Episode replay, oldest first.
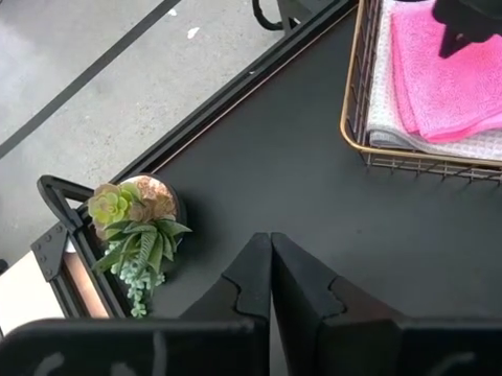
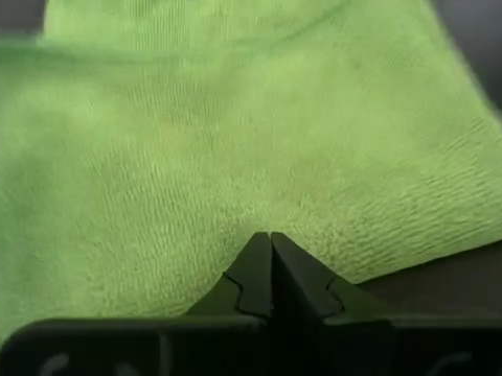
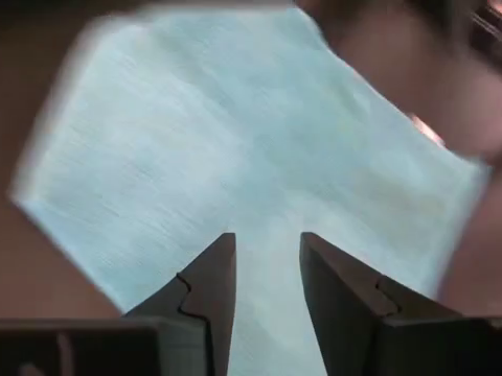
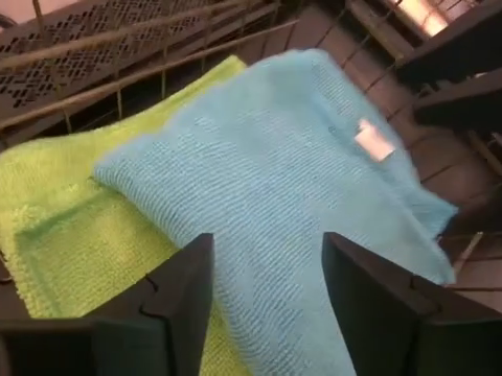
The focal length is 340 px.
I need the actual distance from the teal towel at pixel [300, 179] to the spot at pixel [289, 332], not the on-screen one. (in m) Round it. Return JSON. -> {"answer_m": 0.07}
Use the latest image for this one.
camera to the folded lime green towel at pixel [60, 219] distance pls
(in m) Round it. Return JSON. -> {"answer_m": 0.15}
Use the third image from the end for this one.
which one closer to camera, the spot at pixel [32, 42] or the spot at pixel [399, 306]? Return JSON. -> {"answer": "spot at pixel [399, 306]"}
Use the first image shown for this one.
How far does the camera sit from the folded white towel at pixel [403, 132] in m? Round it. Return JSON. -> {"answer_m": 0.37}
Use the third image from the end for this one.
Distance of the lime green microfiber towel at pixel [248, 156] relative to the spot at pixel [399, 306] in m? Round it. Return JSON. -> {"answer_m": 0.08}
